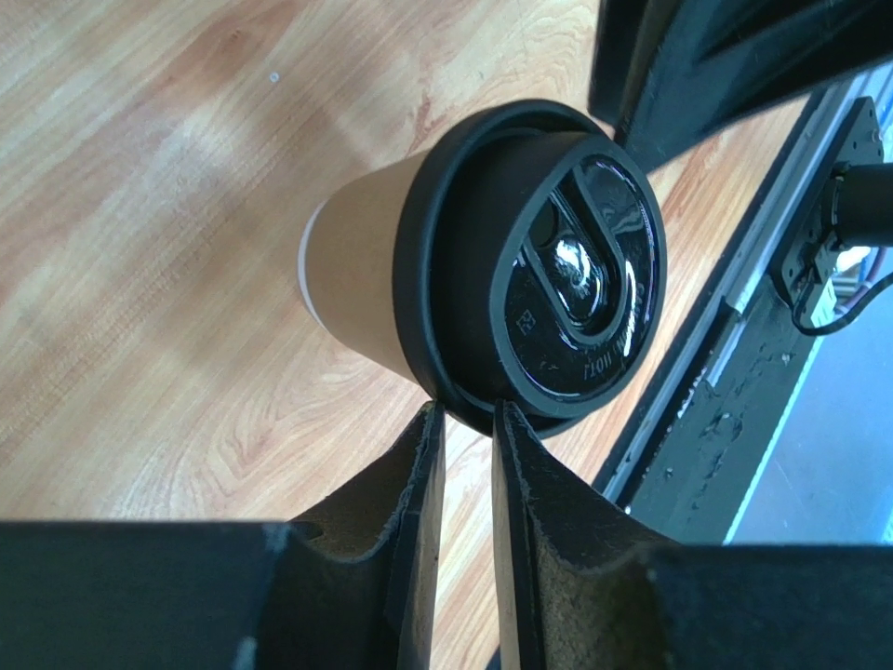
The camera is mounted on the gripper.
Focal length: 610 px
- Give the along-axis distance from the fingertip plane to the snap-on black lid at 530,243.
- Looks like 2.3 cm.
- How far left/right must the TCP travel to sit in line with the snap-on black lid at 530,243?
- Something like 1.4 cm right.
